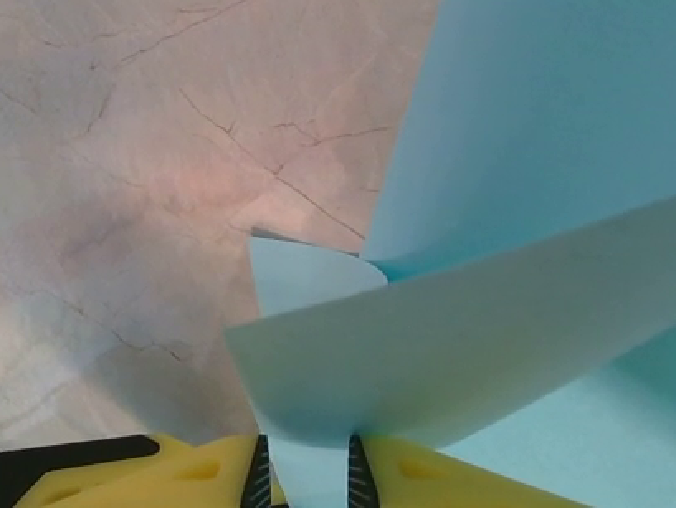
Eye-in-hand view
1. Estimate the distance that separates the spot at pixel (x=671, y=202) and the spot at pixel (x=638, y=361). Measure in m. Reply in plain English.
Close to 0.028 meters.
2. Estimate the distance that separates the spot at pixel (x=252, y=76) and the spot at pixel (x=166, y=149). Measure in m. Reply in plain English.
Close to 0.037 meters.
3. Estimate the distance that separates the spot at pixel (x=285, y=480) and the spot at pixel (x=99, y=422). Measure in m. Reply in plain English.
Close to 0.108 meters.
